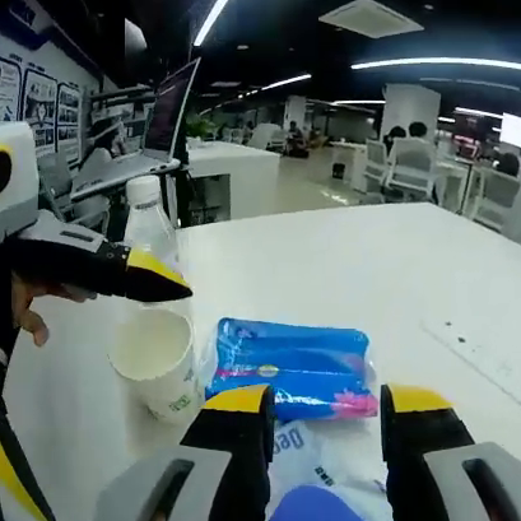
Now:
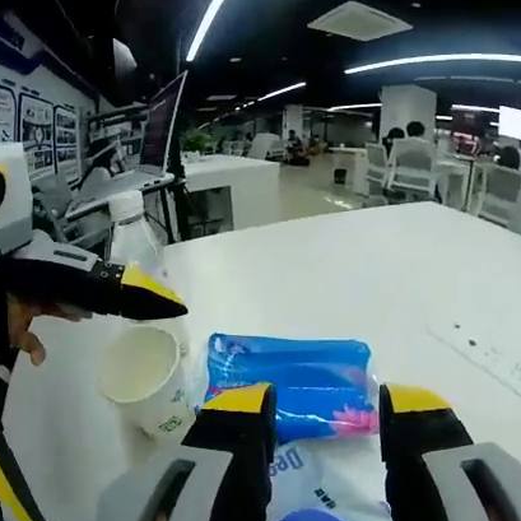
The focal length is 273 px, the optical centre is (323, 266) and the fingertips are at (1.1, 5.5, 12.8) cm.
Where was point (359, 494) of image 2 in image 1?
[356, 473]
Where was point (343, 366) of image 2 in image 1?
[342, 353]
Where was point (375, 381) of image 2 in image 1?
[372, 368]
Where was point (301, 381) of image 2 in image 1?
[302, 365]
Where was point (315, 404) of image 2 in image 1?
[316, 387]
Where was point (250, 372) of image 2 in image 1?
[256, 355]
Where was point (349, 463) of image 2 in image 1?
[347, 443]
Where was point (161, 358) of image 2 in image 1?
[176, 339]
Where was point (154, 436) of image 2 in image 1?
[160, 415]
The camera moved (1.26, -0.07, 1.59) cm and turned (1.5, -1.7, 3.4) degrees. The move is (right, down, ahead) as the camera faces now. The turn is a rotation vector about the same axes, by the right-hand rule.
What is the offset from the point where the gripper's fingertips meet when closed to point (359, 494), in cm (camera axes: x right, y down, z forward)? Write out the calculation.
Match in image 1: (356, 473)
Lens distortion: significant, but it mostly cancels in the depth
Without the rotation = (356, 473) rotated by (-1.5, 1.7, -3.4) degrees = (378, 483)
Shift in x = 378 - 359 = 19 px
Pixels from centre = 378 - 323 = 55 px
Depth = (focal length * move right - pixels from centre * move ahead) / shift = (273 * 1.26 - 55 * 1.59) / 19 = (343.98 - 87.45) / 19 = 256.53 / 19 = 13.5 cm
Right of the camera ≈ 2.4 cm
Down from the camera ≈ 15.5 cm
Offset = (right, down, depth) - fingertips = (2.4, 15.5, 13.5) - (1.1, 5.5, 12.8) = (1.3, 10.0, 0.7) cm
Is that point where the fingertips would close? no
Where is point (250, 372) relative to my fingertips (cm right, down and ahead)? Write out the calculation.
Match in image 1: (256, 355)
Lens distortion: too large to triangulate
Estimated depth ≈ 18.6 cm
Right of the camera ≈ -5.5 cm
Down from the camera ≈ 7.9 cm
Offset = (right, down, depth) - fingertips = (-5.5, 7.9, 18.6) - (1.1, 5.5, 12.8) = (-6.6, 2.4, 5.8) cm
Is that point where the fingertips would close? no
